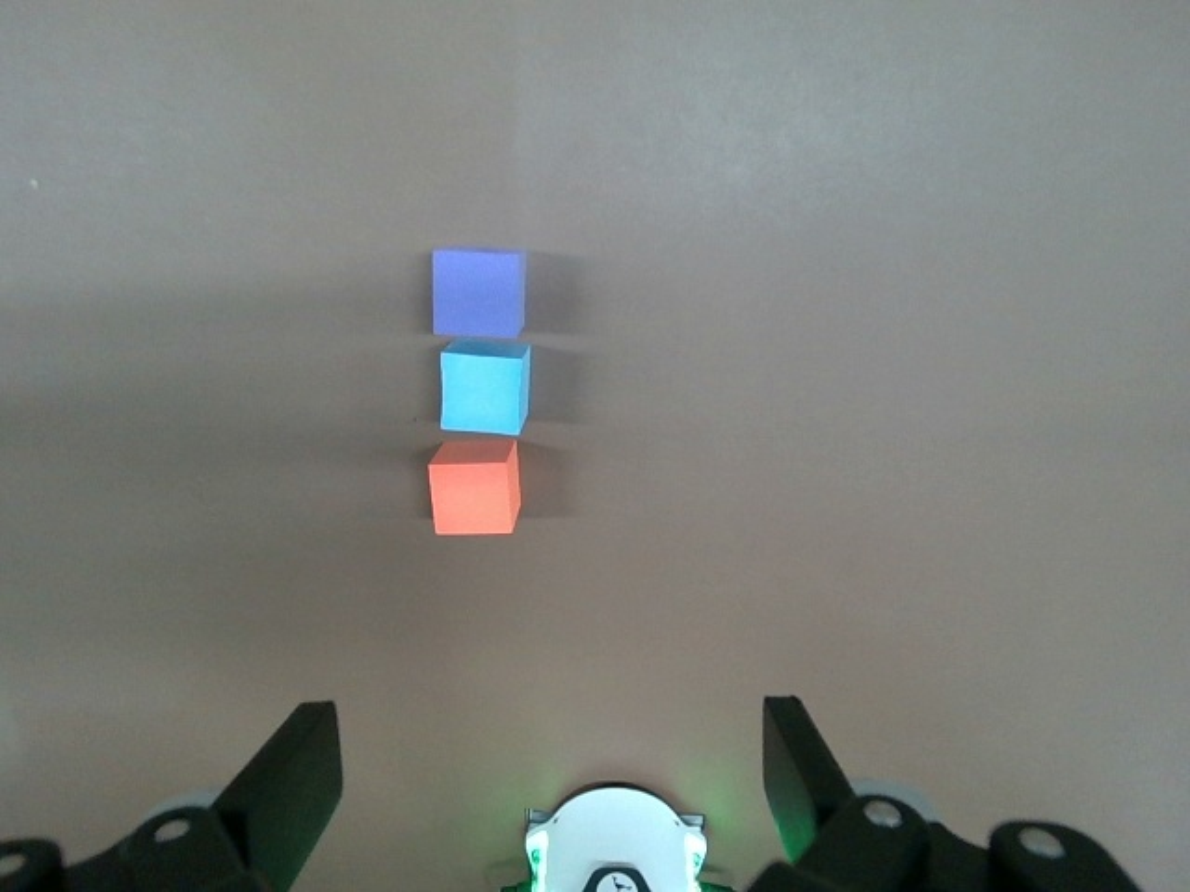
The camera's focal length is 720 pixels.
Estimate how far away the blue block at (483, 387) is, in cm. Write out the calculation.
True size ≈ 6.4 cm
Edge pixels: (444, 386), (529, 389)
Apparent size = sqrt((529 - 444)^2 + (389 - 386)^2) = 85 px
Depth = focal length * true size / apparent size = 720 * 6.4 / 85 = 54.2 cm
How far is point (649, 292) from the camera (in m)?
0.571
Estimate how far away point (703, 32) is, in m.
0.508
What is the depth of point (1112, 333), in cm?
57.4
